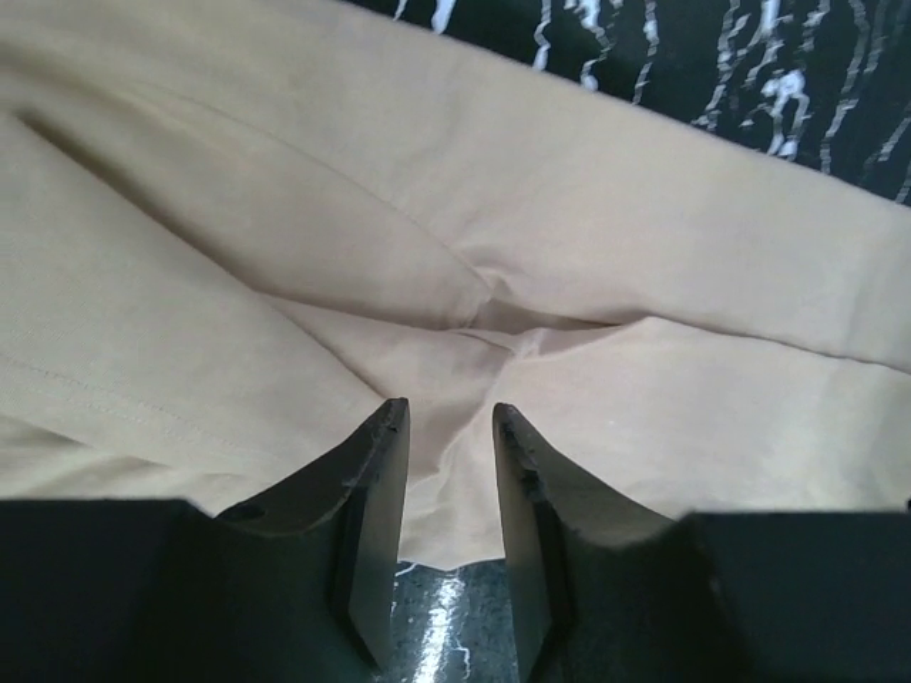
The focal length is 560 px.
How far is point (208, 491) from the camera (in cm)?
20.9
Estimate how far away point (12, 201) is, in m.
0.15
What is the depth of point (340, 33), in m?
0.17
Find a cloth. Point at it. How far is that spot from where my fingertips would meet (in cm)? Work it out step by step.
Where the fingertips would meet: pixel (450, 418), depth ≈ 14.9 cm
Cloth: pixel (289, 214), depth ≈ 18.7 cm
Forward = object depth − fingertip depth = 18.7 − 14.9 = 3.8 cm
Right of the fingertips ≈ -5.5 cm
Down from the fingertips ≈ -6.4 cm
Total distance = √(forward² + right² + down²) = √(3.8² + (-5.5)² + (-6.4)²) = 9.3 cm
